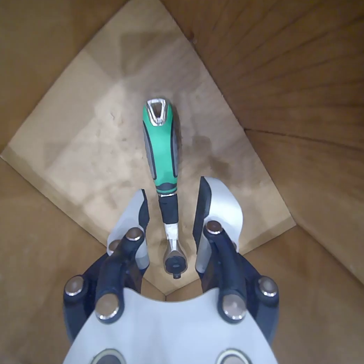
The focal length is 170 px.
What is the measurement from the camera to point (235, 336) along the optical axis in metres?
0.061

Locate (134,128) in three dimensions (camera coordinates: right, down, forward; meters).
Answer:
(-0.048, -0.052, 0.169)

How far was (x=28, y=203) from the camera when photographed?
0.172 meters

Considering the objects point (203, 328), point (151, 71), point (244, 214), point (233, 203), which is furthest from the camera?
point (244, 214)

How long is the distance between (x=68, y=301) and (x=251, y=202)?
0.198 metres

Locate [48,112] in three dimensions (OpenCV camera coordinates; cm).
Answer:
(-12.8, -6.6, 15.7)

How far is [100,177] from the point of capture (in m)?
0.189

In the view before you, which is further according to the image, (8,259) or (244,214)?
(244,214)

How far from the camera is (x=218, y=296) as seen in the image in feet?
0.218

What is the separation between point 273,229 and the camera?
0.753ft

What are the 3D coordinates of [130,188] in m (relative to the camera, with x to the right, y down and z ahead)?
(-0.059, 0.009, 0.196)

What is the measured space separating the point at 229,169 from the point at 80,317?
17.2cm

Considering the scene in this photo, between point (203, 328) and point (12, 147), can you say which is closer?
point (203, 328)

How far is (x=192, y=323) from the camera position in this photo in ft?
0.206

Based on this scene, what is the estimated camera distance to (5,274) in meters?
0.124

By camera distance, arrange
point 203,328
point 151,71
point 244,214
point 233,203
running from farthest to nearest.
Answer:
1. point 244,214
2. point 151,71
3. point 233,203
4. point 203,328

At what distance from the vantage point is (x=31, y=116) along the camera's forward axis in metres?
0.157

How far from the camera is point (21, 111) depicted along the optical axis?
0.144 metres

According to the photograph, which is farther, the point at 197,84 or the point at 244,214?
the point at 244,214

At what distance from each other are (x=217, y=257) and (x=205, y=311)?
2.2 cm

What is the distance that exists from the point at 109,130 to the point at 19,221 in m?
0.122

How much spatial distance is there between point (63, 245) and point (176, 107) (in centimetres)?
18.9

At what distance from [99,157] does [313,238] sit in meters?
0.266
